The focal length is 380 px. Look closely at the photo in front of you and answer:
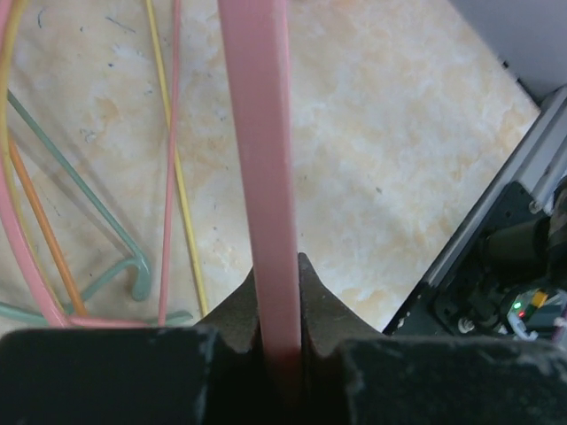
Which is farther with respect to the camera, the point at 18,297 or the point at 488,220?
the point at 488,220

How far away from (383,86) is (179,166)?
0.232 meters

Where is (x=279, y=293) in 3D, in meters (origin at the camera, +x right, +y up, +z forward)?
(-0.001, -0.015, 0.073)

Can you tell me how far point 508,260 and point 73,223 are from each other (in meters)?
0.355

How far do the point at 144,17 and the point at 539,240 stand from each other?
0.378 m

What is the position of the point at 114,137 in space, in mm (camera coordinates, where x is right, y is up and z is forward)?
(-125, 55, 282)

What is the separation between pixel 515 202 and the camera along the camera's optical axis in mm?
410

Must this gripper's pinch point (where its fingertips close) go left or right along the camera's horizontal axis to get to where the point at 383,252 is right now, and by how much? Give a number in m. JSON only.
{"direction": "right", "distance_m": 0.089}

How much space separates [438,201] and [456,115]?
0.377 feet

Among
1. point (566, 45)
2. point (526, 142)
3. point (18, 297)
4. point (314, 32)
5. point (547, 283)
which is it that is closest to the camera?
point (18, 297)

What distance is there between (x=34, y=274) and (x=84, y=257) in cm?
6.3

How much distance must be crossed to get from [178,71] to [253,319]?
0.919 ft

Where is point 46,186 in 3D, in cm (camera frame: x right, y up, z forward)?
(-16.0, 1.8, 25.6)

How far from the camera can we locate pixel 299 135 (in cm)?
34.3

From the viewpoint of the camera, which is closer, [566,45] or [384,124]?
[384,124]

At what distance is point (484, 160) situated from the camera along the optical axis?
0.425 metres

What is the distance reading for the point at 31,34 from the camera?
0.279 m

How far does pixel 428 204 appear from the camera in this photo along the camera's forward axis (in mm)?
378

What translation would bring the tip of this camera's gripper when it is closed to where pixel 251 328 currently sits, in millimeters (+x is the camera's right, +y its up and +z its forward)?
(-7, -4, -71)

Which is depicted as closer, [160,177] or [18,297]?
[18,297]

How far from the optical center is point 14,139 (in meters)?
0.257

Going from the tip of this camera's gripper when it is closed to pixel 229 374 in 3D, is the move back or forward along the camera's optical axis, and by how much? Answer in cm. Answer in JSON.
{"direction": "back", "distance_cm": 10.4}

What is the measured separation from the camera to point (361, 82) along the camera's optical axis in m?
0.388

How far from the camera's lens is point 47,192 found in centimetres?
25.6

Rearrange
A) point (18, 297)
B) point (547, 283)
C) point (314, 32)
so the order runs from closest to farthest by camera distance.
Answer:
1. point (18, 297)
2. point (547, 283)
3. point (314, 32)

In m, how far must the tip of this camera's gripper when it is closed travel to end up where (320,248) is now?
0.174

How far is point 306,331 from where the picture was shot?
7.6 centimetres
